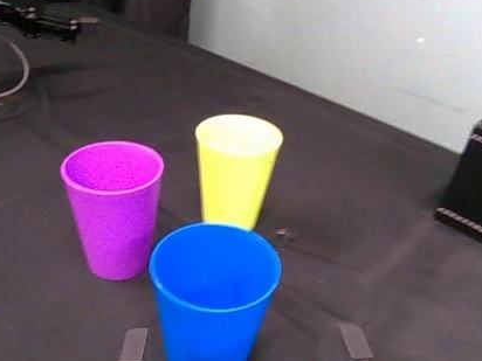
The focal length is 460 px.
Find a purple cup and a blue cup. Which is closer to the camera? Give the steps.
Purple cup: at (111, 178), depth ≈ 32.7 cm
Blue cup: at (215, 271), depth ≈ 27.0 cm
Comparison: 27.0 < 32.7
Answer: blue cup
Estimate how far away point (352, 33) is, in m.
0.843
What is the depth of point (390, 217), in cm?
41.0
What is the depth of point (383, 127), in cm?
56.0
